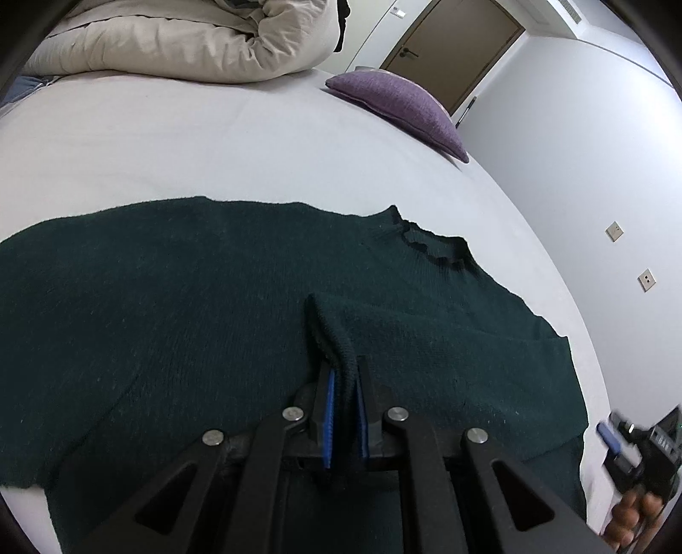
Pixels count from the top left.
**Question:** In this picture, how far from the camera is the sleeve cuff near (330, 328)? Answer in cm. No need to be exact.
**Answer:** approx. 12 centimeters

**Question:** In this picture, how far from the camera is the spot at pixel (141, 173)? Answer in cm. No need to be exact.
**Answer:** approx. 14 centimeters

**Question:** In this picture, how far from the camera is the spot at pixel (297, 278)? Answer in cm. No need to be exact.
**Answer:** approx. 15 centimeters

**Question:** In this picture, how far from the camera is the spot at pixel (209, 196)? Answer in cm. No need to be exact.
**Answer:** approx. 16 centimeters

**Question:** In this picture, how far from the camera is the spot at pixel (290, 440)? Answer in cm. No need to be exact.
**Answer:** approx. 7 centimeters

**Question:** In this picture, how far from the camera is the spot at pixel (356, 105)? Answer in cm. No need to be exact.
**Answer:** approx. 54 centimeters

